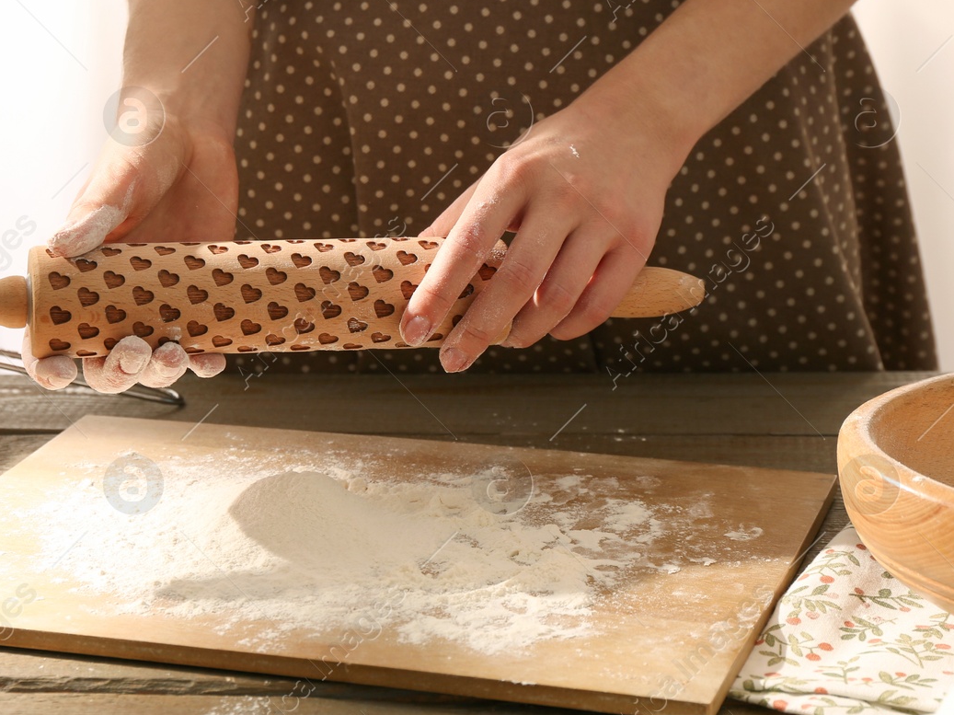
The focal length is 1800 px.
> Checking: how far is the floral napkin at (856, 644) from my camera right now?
0.661 m.
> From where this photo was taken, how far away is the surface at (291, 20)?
1.074 m.
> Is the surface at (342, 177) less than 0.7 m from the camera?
No.
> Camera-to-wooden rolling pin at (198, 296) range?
0.767 m.
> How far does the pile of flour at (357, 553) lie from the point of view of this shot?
0.747 m.
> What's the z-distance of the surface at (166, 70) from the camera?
0.966 m.
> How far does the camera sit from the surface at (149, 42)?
0.980 m.
